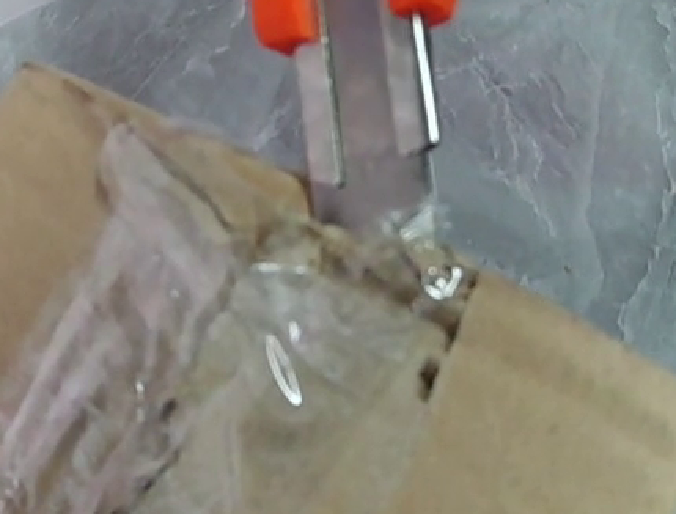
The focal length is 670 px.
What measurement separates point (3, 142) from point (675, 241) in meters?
0.25

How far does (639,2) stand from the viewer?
29.7 centimetres

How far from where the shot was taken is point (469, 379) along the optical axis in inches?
2.88

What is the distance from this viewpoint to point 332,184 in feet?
0.29

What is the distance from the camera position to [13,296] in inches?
3.79

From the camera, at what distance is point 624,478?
0.07 m

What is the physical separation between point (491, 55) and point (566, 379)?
0.864ft

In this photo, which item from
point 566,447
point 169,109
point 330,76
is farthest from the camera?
point 169,109

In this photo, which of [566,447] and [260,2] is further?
[260,2]

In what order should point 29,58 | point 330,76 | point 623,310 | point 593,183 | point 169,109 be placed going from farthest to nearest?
point 29,58 → point 169,109 → point 593,183 → point 623,310 → point 330,76

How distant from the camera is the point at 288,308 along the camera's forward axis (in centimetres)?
8.6

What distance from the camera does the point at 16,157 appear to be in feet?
0.35

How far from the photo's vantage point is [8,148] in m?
0.11

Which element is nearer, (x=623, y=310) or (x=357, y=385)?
(x=357, y=385)

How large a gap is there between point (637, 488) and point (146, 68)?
35.6 cm

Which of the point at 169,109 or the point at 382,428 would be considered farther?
the point at 169,109

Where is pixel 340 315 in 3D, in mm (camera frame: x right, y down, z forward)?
(0, 7, 82)

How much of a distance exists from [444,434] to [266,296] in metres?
0.03

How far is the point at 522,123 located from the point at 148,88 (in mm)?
204

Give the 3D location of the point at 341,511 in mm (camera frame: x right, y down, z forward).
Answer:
(1, 29, 71)

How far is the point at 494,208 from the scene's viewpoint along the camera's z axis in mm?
274

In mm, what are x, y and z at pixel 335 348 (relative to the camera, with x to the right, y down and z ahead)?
(0, 11, 80)

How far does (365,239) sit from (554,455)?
36mm
